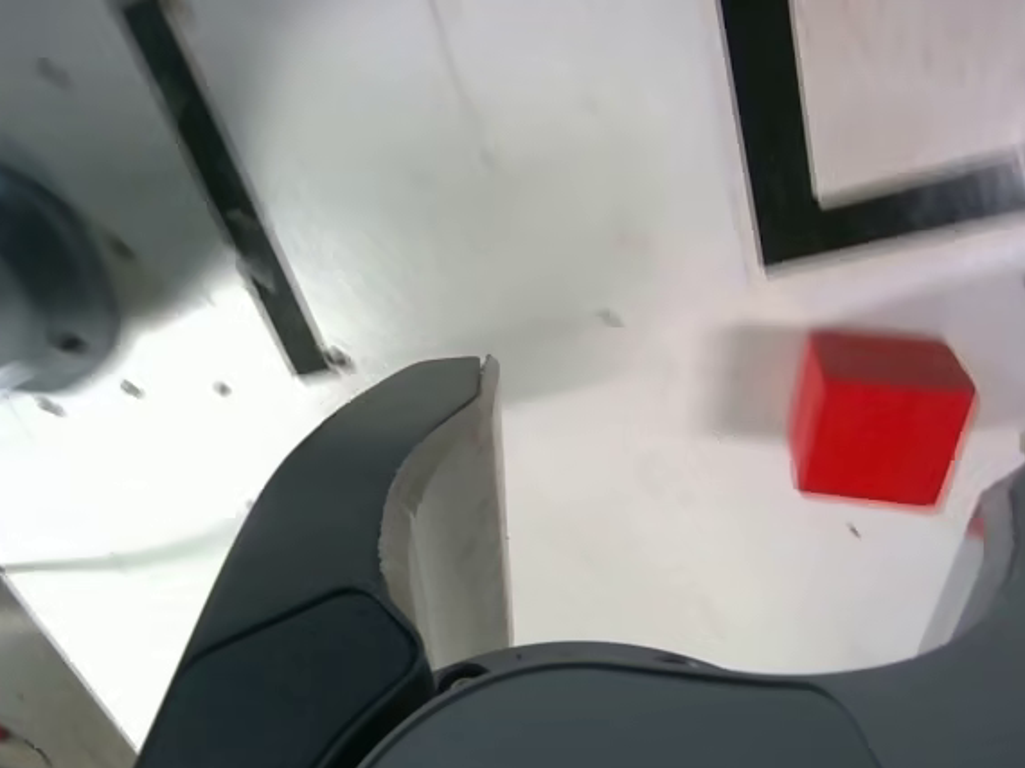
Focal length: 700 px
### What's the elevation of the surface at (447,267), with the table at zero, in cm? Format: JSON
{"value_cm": 0.0}

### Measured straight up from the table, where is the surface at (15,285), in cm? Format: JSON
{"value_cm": 2.5}

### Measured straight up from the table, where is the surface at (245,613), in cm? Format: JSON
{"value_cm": 19.1}

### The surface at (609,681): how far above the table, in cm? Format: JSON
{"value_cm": 19.3}

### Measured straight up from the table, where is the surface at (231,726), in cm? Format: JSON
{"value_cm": 20.3}

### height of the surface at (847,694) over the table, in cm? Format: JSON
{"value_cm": 19.1}

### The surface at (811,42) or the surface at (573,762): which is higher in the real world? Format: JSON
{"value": "surface at (573,762)"}

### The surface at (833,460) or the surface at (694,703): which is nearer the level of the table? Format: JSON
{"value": "surface at (833,460)"}

